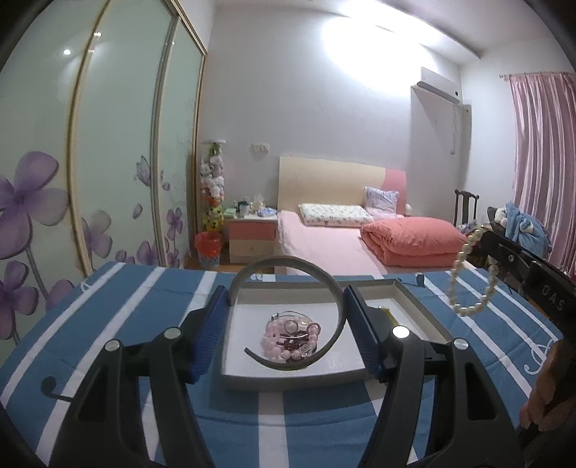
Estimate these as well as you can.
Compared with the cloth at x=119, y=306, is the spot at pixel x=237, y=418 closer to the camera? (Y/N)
Y
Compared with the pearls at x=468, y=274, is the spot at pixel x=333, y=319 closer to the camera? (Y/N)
Y
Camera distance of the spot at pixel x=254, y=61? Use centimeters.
180.6 cm
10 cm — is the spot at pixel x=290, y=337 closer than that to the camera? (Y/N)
N
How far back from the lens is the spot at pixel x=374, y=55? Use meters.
1.846 m
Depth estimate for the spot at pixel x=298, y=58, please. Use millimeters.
1833 mm
